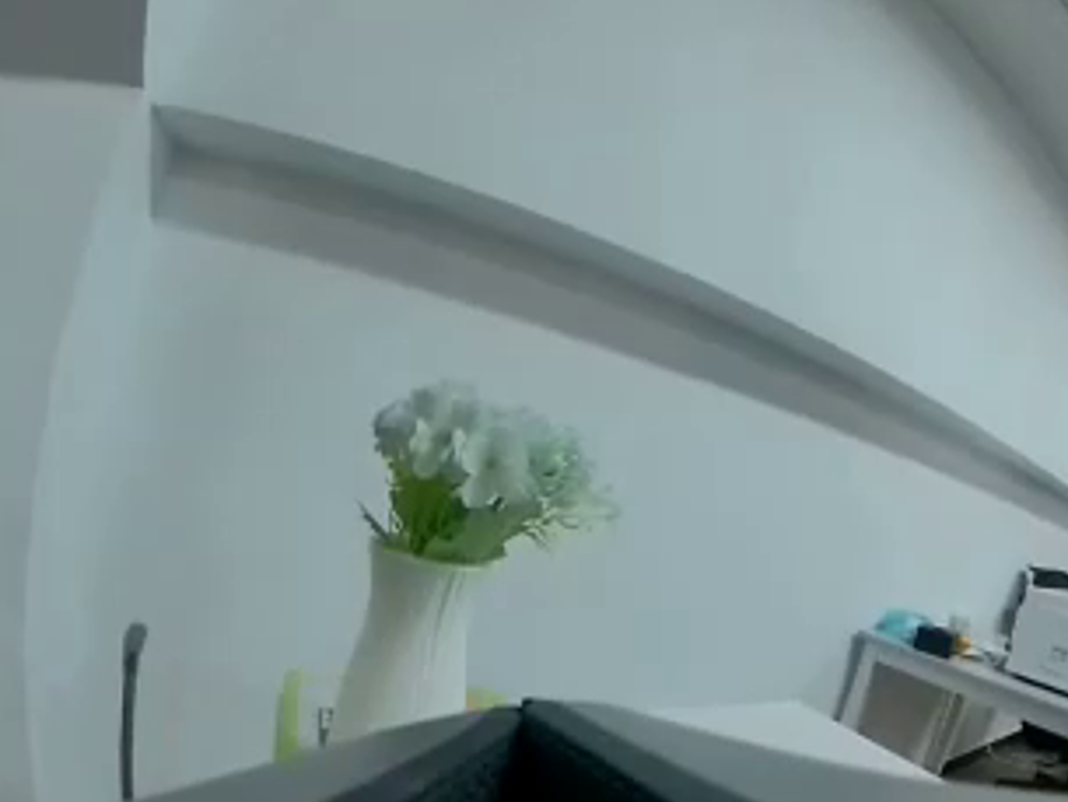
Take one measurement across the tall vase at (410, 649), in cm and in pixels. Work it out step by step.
Real size ~ 6.7 cm
Endpoints: (359, 639), (466, 660)
Size in pixels = sqrt((466 - 359)**2 + (660 - 639)**2) = 109 px
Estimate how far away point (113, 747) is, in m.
0.798
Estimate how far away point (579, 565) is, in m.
1.098
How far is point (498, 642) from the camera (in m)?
1.048
